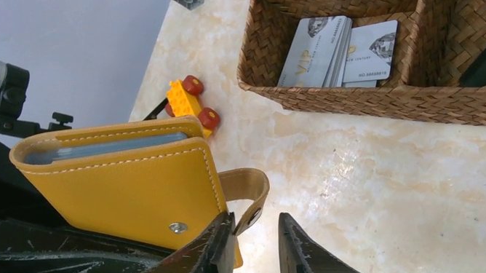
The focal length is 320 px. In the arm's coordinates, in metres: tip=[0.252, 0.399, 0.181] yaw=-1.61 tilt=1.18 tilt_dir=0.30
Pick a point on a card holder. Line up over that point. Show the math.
Card holder: at (145, 193)
Where the gripper would land: (375, 227)
Offset right in the image ~ -0.021 m
Offset up in the image ~ 0.009 m
Image right, in the arm's axes = (cos(yaw), sin(yaw)) = (cos(-1.61), sin(-1.61)) = (-0.039, -0.999)
Image up, in the arm's axes = (-sin(yaw), cos(yaw)) = (0.999, -0.039)
Move = offset right * image right + offset up * image up = -0.021 * (-0.039, -0.999) + 0.009 * (0.999, -0.039) = (0.010, 0.021) m
Goal = tip + move = (0.252, 0.399) + (0.010, 0.021) = (0.262, 0.420) m
Distance to move = sqrt(0.010**2 + 0.021**2) = 0.023 m
Lined up before moving (within 0.02 m)? 0.023 >= 0.02, so no
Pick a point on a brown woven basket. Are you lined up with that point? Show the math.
Brown woven basket: at (449, 27)
Where the gripper would land: (375, 227)
Offset right in the image ~ 0.075 m
Offset up in the image ~ 0.155 m
Image right, in the arm's axes = (cos(yaw), sin(yaw)) = (cos(-1.61), sin(-1.61)) = (-0.039, -0.999)
Image up, in the arm's axes = (-sin(yaw), cos(yaw)) = (0.999, -0.039)
Move = offset right * image right + offset up * image up = 0.075 * (-0.039, -0.999) + 0.155 * (0.999, -0.039) = (0.152, -0.081) m
Goal = tip + move = (0.252, 0.399) + (0.152, -0.081) = (0.404, 0.318) m
Distance to move = sqrt(0.152**2 + (-0.081)**2) = 0.172 m
Lined up (within 0.02 m)? 0.172 >= 0.02, so no
